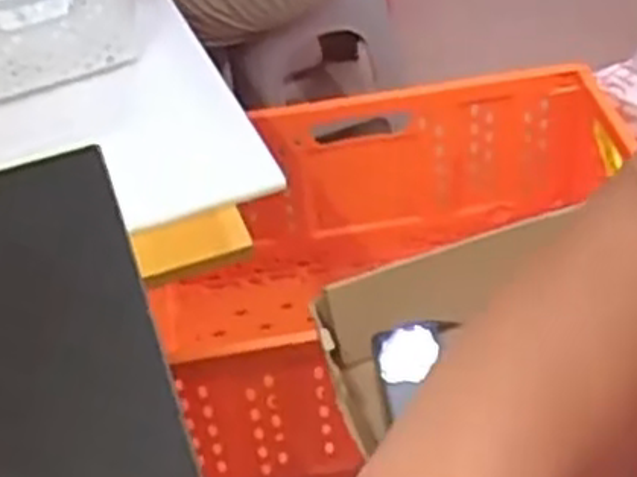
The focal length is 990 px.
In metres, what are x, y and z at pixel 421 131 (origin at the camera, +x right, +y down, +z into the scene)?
(0.137, -0.143, 1.311)

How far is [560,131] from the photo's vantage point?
1.332m

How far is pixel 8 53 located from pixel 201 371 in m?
0.360

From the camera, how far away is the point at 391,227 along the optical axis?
143.9 cm

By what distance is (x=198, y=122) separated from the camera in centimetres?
98.4

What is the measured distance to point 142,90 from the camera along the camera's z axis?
97.5cm

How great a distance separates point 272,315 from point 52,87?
22.07 inches

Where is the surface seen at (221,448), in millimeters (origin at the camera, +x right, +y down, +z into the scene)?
(-105, 226, 1082)

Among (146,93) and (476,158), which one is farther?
(476,158)

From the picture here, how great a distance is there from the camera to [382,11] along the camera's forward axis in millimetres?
1667

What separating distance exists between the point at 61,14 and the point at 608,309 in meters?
0.735

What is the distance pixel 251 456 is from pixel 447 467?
0.888 metres

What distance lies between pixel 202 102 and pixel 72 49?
5.33 inches

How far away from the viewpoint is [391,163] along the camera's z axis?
134.6 centimetres

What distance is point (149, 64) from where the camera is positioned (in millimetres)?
962

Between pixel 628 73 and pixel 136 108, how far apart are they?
698 mm

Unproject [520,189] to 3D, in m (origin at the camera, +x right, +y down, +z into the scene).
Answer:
(0.288, -0.071, 1.414)

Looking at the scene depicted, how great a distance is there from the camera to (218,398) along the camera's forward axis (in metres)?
1.022

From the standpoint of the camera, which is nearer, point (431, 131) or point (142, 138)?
point (142, 138)

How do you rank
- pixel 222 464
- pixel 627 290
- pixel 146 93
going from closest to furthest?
pixel 627 290 < pixel 146 93 < pixel 222 464

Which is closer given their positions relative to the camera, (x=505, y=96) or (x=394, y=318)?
(x=394, y=318)

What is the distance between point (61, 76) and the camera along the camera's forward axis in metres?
0.947

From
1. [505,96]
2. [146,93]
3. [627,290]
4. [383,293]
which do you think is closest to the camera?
[627,290]
